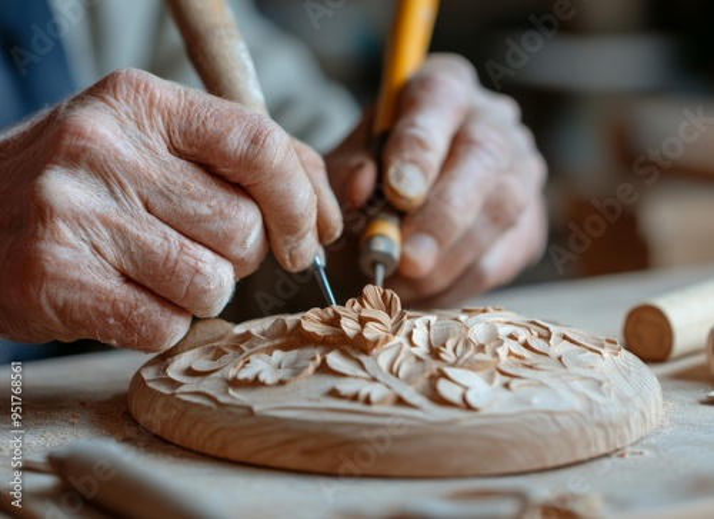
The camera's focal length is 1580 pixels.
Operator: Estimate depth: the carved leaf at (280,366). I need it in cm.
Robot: That's 60.5 centimeters.
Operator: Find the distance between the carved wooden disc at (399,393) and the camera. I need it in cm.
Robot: It's roughly 57.3 centimeters from the lens.
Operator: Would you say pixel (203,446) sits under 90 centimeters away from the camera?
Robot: yes
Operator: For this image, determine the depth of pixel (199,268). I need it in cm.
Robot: The camera is 63.4 centimeters from pixel (199,268).
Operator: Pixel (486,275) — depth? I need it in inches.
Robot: Pixel (486,275) sits about 34.9 inches away.
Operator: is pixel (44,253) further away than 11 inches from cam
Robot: yes
